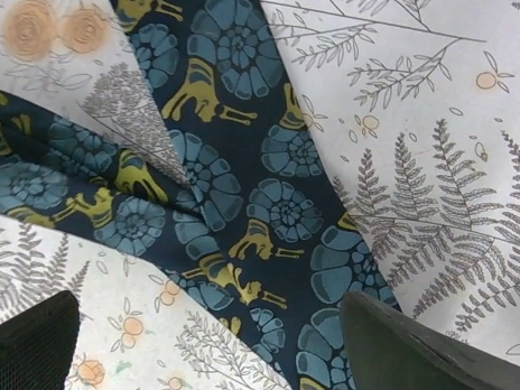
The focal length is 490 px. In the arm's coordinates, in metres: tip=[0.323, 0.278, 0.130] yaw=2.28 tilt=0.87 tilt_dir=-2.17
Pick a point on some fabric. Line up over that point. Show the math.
Fabric: pixel (259, 223)
Spot straight below the gripper: (269, 272)
Gap right in the image ≈ -0.007 m
Gap up in the image ≈ 0.024 m
Image right, in the arm's axes = (cos(yaw), sin(yaw)) = (cos(2.28), sin(2.28)) = (-0.651, 0.759)
Image up, in the arm's axes = (-sin(yaw), cos(yaw)) = (-0.759, -0.651)
Move = gap right × image right + gap up × image up = -0.007 × (-0.651, 0.759) + 0.024 × (-0.759, -0.651) = (-0.014, -0.021) m
Target = tip + move = (0.323, 0.278) + (-0.014, -0.021) = (0.309, 0.257) m
Length of the move = √((-0.014)² + (-0.021)²) = 0.025 m
Lined up already (within 0.02 m)? 0.025 ≥ 0.02, so no
